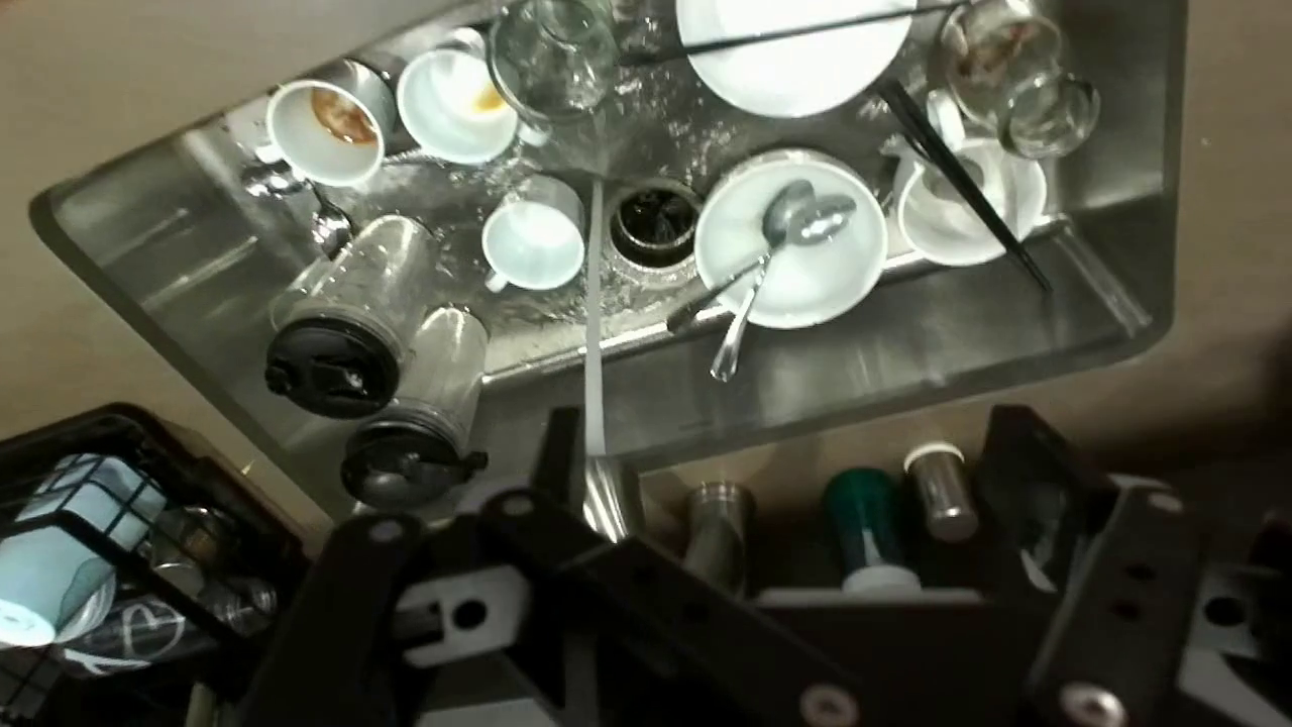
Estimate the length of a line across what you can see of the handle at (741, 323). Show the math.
Actual size ≈ 11.5 cm
Edge pixels: (718, 380), (767, 264)
Apparent size = √((767 - 718)² + (380 - 264)²) = 126 px
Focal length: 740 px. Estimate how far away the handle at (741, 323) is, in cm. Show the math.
Distance = focal length · actual size / apparent size = 740 · 11.5 / 126 = 67.5 cm
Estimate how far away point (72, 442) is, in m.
0.628
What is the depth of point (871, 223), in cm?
62.8
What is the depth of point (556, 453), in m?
0.135
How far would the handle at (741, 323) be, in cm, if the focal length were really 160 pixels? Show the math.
Distance = focal length · actual size / apparent size = 160 · 11.5 / 126 = 14.6 cm
